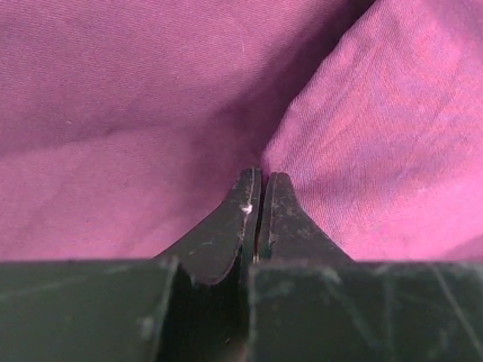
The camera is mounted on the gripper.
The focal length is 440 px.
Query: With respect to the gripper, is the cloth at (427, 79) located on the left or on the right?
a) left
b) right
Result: b
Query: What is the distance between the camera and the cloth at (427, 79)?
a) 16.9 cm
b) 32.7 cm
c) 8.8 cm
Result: a
